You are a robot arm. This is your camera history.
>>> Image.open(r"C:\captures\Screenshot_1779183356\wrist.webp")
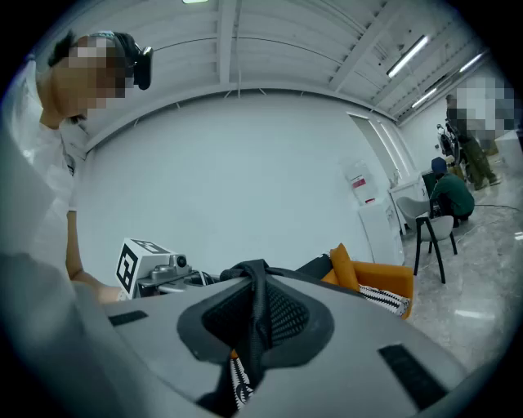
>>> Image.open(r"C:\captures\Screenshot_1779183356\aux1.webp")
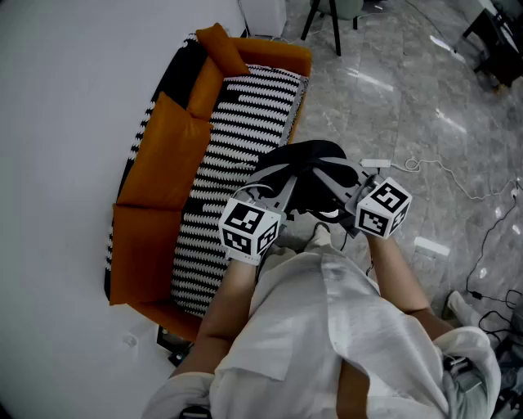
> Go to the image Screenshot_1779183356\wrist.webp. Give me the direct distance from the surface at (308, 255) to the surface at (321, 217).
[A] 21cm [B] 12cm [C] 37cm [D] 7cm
C
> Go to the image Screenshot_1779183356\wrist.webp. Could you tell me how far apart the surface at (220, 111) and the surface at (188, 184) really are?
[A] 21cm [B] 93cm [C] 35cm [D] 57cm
B
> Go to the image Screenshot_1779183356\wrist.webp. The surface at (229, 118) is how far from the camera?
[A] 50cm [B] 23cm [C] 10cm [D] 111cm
D
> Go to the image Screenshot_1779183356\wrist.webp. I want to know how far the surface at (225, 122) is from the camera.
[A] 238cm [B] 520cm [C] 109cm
C
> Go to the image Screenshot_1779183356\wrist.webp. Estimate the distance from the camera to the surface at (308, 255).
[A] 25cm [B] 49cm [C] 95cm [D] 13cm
C
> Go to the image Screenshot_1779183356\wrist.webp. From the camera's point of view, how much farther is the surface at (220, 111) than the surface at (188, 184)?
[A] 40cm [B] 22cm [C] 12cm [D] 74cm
B
